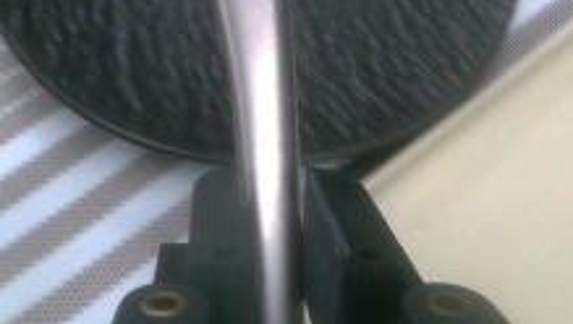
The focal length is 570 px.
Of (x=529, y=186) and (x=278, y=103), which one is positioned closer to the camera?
(x=278, y=103)

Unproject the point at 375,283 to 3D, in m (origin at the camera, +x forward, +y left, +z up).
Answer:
(0.075, -0.011, -0.016)

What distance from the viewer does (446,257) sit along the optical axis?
7.90 inches

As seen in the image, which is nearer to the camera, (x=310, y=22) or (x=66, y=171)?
(x=66, y=171)

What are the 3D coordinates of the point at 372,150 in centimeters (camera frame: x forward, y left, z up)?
(19.8, -2.9, 0.4)

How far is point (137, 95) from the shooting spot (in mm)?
191

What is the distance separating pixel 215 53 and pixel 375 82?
59 millimetres

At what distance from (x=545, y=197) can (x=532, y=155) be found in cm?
1.6

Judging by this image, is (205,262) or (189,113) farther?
(189,113)

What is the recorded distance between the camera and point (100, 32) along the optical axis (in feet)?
0.668

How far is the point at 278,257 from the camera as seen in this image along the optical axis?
3.66 inches

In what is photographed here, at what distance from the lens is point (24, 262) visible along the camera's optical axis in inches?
7.08

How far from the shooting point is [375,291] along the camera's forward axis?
75 millimetres

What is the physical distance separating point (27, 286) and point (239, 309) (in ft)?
0.429

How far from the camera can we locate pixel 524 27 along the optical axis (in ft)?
0.807

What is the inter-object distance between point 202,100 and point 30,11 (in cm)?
7.1

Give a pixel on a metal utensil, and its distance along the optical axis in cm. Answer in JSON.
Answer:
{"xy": [257, 129], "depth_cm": 9.6}

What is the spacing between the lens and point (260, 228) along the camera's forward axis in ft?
0.305
